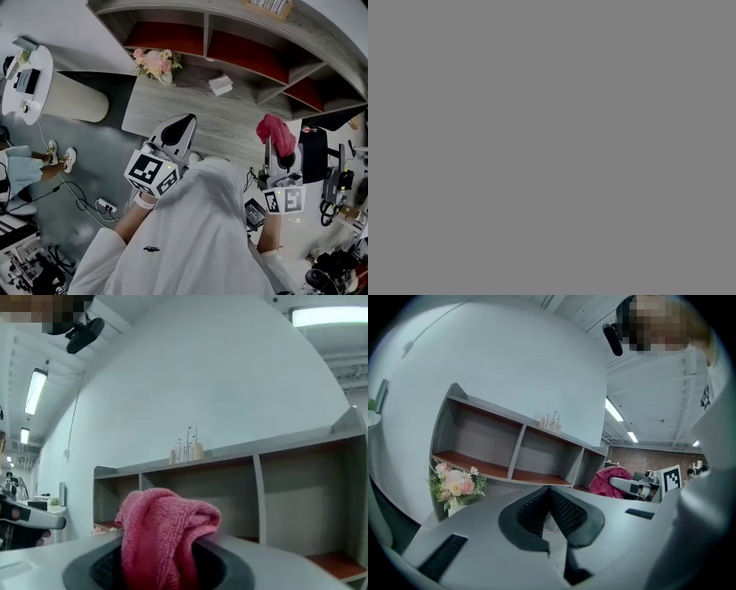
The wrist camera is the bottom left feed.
### Compute the depth difference, pixel (252, 386) minus pixel (140, 519).
1) 10.2 cm 2) 36.4 cm 3) 19.2 cm
2

### Range to pixel (143, 512)?
1) 15.0 cm 2) 7.4 cm 3) 62.2 cm 4) 30.6 cm
2

### What is the depth value of pixel (77, 383)?
1) 74.5 cm 2) 157.9 cm
2

### Depth to pixel (146, 354), please.
1) 80.1 cm 2) 175.5 cm
1

